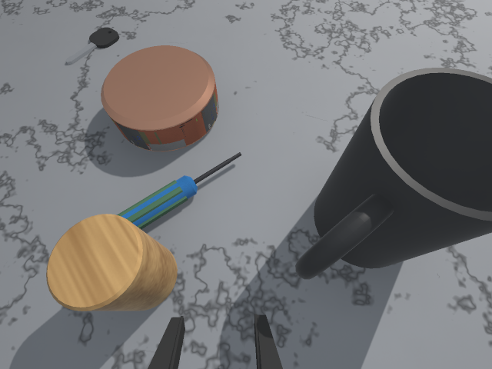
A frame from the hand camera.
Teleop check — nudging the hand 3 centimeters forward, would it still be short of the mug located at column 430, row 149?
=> Yes.
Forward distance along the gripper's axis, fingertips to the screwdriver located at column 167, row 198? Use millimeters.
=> 67 millimeters.
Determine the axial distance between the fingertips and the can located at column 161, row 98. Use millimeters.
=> 111 millimeters.
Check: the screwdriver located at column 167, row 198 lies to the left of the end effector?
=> Yes.
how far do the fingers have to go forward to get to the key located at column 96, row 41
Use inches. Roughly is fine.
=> 9 inches.
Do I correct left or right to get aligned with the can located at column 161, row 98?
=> Left.
